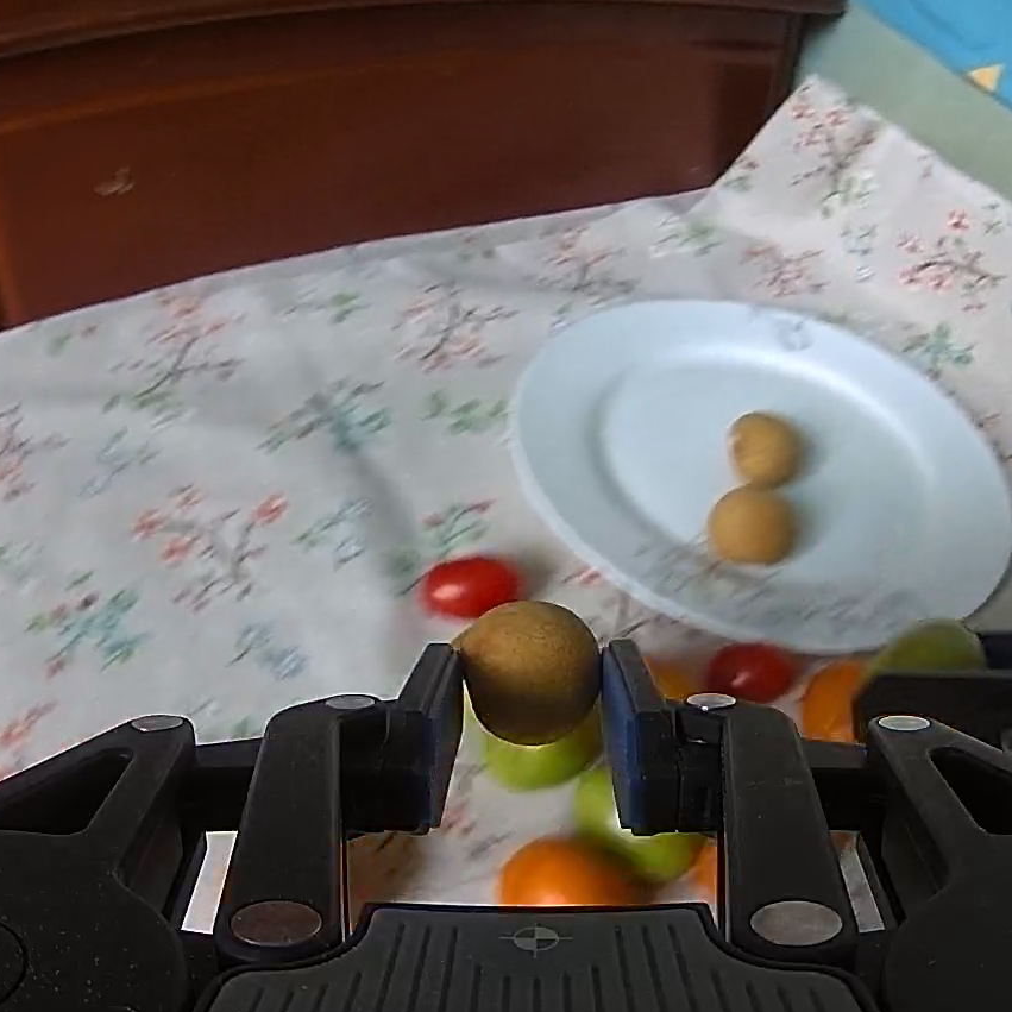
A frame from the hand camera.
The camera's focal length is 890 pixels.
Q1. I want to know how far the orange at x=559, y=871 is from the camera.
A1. approximately 18.7 centimetres

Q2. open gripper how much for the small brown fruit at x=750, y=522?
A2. approximately 3.0 centimetres

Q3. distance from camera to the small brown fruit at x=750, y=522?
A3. approximately 28.7 centimetres

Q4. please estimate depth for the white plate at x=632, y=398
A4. approximately 36.8 centimetres

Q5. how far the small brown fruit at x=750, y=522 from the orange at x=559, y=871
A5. approximately 13.9 centimetres

